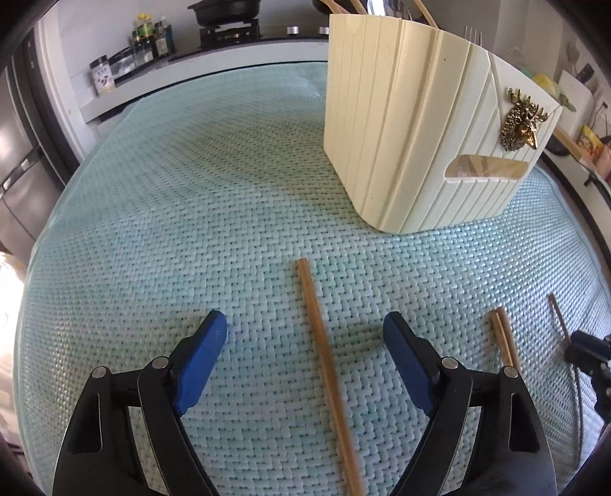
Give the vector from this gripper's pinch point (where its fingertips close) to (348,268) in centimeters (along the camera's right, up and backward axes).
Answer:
(2.6, 2.6, -0.4)

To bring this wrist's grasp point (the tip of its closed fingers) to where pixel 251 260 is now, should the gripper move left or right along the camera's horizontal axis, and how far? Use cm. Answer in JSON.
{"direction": "left", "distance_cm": 3.1}

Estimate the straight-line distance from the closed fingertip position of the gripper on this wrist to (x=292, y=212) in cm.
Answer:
6.7

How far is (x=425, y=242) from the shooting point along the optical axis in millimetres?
145

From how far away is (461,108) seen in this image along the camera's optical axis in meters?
0.069

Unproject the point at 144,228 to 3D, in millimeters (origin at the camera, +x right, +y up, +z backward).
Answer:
(-122, 18, -151)

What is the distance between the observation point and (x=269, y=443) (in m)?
0.083

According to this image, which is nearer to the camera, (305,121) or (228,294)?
(228,294)

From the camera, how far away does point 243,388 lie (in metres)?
0.098

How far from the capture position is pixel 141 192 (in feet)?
0.573

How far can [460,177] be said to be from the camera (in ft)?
0.352

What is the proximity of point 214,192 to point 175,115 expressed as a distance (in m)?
0.224

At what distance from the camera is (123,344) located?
0.104 meters

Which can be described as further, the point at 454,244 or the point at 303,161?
the point at 303,161

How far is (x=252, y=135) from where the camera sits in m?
0.216

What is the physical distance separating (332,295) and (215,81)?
0.464 m

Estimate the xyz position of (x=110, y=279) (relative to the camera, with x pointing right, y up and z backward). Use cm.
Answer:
(-14.0, -1.9, -12.8)

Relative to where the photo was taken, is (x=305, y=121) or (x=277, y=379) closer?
(x=277, y=379)

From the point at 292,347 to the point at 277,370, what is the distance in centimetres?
1.4

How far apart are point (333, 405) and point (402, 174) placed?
0.117 meters

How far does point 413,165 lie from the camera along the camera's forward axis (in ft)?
0.330

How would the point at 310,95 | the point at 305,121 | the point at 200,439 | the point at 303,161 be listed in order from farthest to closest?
1. the point at 310,95
2. the point at 305,121
3. the point at 303,161
4. the point at 200,439

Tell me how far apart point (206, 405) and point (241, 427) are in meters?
0.021

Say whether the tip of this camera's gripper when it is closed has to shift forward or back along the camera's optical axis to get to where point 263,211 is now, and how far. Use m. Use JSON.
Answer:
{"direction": "forward", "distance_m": 0.027}

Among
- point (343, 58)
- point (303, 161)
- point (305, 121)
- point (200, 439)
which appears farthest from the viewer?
point (305, 121)

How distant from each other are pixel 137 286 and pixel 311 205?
0.131 m

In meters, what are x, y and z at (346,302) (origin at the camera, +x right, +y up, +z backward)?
(0.023, -0.027, -0.123)
